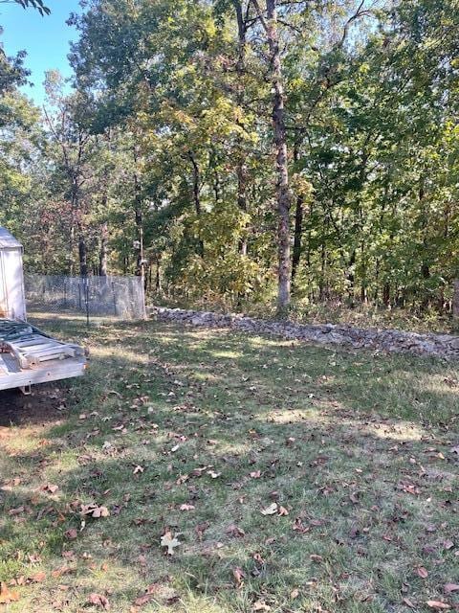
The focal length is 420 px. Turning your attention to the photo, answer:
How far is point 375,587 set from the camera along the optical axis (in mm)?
2316

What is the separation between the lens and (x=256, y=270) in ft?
40.5

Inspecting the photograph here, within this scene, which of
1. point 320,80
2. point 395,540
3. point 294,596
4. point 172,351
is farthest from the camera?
point 320,80

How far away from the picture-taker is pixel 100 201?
860 inches

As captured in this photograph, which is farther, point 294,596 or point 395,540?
point 395,540

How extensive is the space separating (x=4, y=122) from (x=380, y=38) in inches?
620

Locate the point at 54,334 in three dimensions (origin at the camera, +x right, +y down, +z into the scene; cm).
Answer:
(-385, 62, 928)

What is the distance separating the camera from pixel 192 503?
319 cm

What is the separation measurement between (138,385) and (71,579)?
138 inches

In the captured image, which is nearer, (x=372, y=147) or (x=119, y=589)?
(x=119, y=589)

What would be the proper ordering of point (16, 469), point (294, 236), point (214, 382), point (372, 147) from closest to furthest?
1. point (16, 469)
2. point (214, 382)
3. point (372, 147)
4. point (294, 236)

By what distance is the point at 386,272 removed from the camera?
12.2 metres

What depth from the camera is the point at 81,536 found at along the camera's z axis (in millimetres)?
2818

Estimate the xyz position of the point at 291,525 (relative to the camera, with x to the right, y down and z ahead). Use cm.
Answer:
(42, 150, 288)

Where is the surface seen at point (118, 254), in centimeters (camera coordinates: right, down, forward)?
(-670, -313, 2531)

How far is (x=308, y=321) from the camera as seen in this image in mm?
10047

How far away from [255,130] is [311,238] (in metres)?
4.22

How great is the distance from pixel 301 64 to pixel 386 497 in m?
12.6

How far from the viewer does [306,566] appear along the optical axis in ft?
8.16

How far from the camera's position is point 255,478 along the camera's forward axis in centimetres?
351

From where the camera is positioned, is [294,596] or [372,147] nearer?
[294,596]

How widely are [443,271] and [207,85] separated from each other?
312 inches

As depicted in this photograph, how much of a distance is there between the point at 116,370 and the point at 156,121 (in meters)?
9.11
